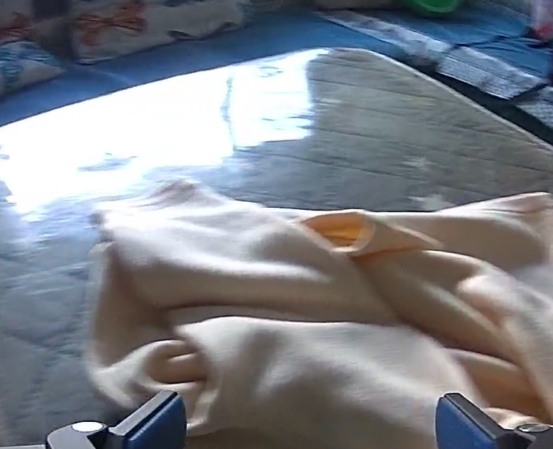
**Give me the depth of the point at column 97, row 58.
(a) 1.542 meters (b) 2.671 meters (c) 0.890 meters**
a

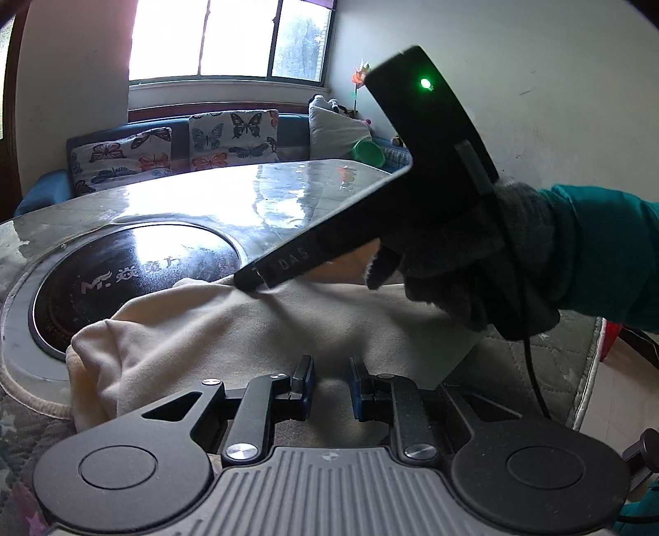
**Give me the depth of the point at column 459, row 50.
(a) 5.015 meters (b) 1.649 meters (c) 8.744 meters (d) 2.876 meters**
b

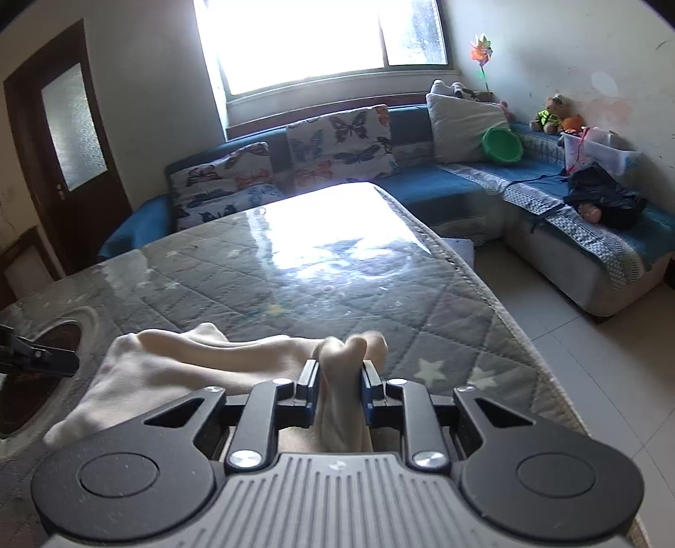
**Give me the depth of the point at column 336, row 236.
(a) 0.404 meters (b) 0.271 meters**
a

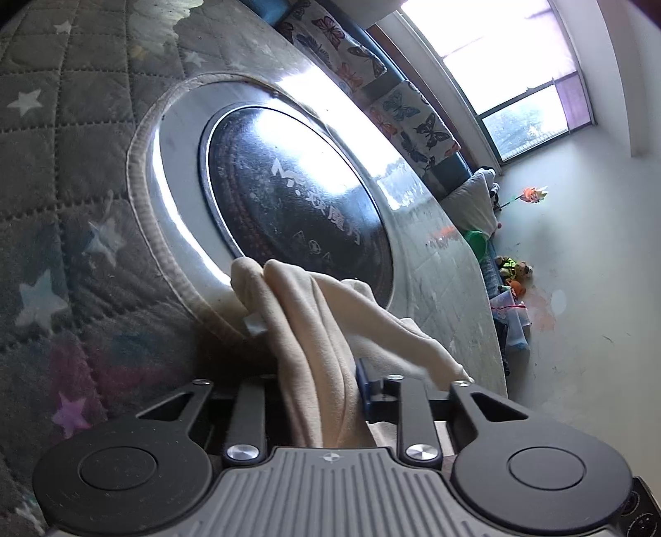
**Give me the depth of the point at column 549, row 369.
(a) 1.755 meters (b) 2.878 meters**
a

